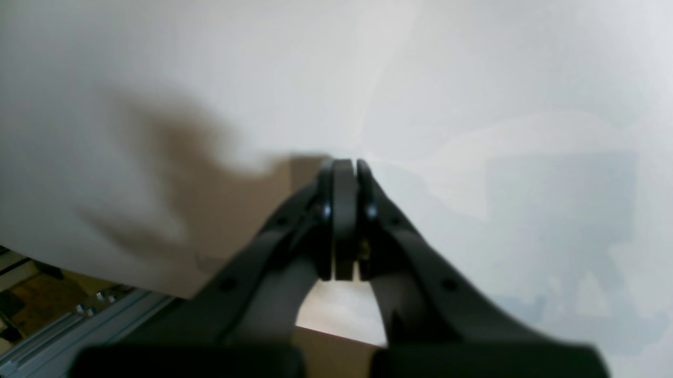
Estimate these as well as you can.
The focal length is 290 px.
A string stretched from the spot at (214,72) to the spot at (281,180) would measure 6.9 centimeters.
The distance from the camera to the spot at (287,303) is 8.2 centimeters.
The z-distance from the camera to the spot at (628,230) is 10.3 centimeters.
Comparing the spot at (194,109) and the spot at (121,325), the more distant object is the spot at (121,325).
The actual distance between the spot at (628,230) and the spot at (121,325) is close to 52.1 centimeters.
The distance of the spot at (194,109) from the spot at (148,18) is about 5.6 centimeters.
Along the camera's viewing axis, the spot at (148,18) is 16.0 centimeters out.
